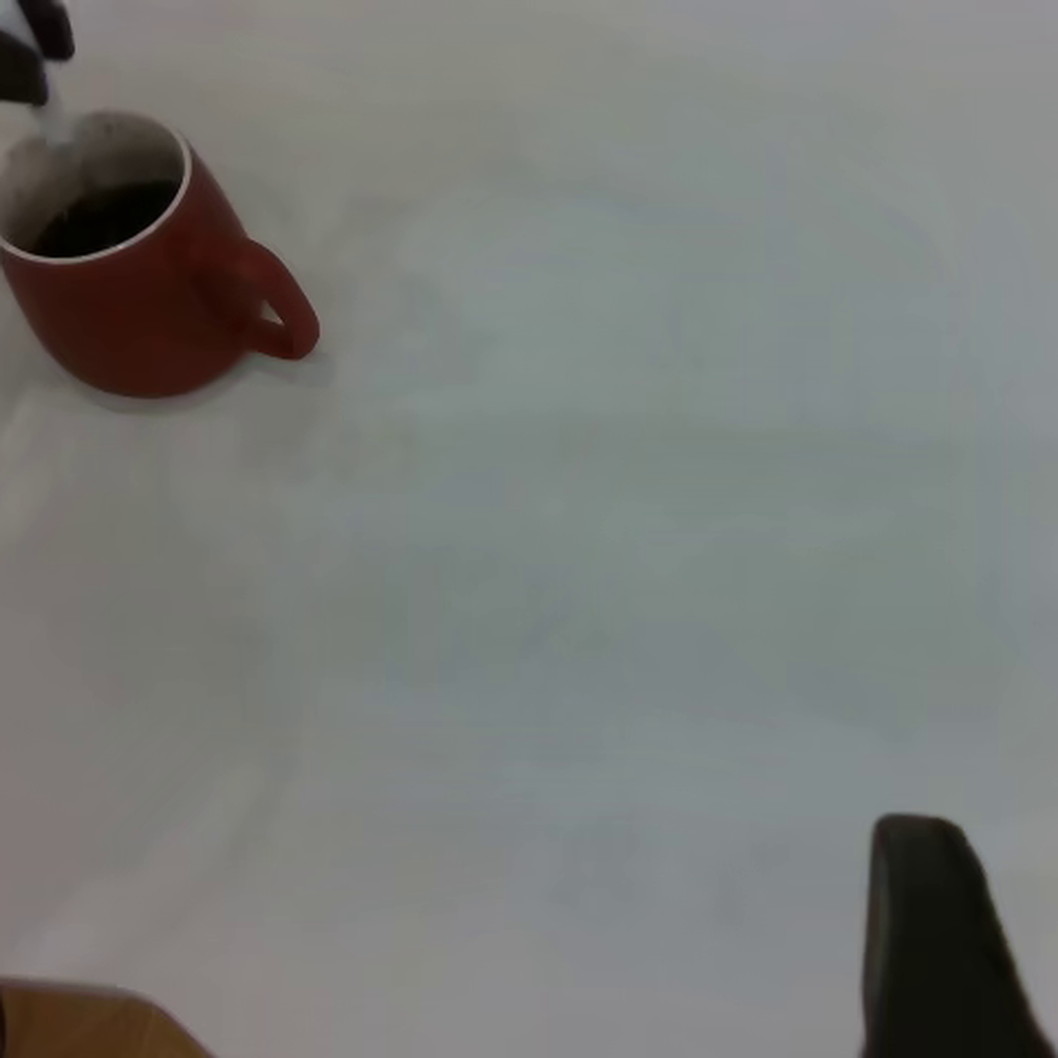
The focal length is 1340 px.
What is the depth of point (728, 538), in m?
0.54
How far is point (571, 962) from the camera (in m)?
0.46
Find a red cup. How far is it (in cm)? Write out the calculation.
Pixel: (128, 274)
Edge pixels: (41, 343), (227, 198)
Size in the image = √((227 − 41)² + (343 − 198)²) = 236 px
Real size ≈ 9.9 cm
Depth = focal length × real size ÷ size in the image = 1340 × 9.9 ÷ 236 = 56.2 cm
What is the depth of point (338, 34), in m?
0.68
